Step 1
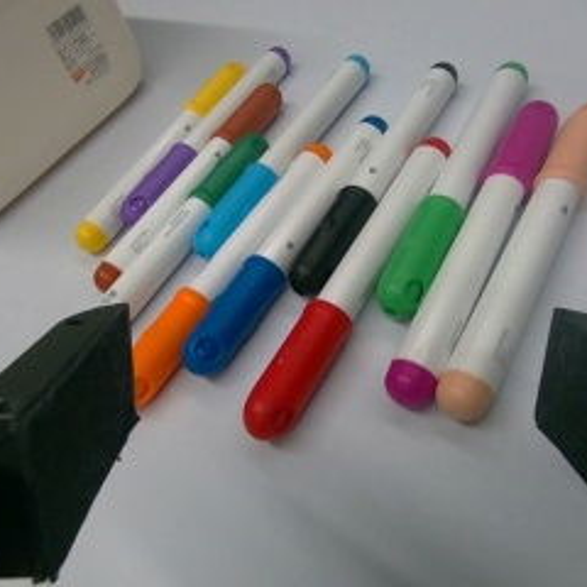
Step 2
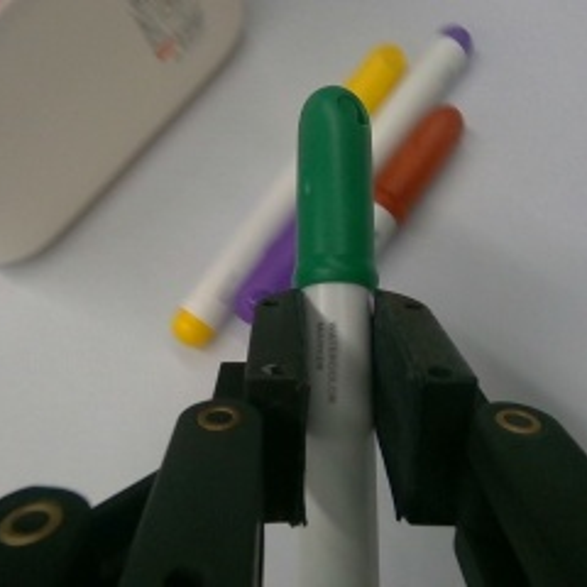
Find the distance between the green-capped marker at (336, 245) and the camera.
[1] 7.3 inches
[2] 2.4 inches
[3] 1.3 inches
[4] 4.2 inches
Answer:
4
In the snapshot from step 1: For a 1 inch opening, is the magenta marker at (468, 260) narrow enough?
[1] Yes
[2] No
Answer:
1
